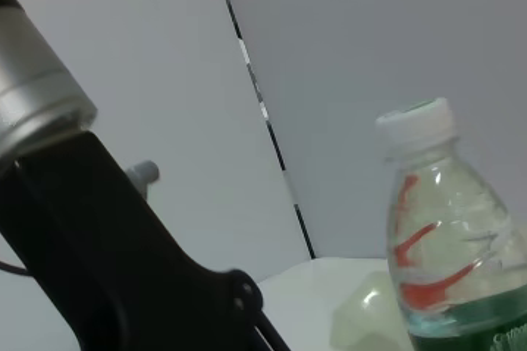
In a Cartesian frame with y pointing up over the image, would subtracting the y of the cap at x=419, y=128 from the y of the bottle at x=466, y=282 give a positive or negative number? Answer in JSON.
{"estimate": "negative"}

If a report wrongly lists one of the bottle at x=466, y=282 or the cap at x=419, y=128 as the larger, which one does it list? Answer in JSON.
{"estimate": "the cap"}

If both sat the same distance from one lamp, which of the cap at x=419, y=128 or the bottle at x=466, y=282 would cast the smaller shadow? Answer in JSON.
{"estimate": "the cap"}

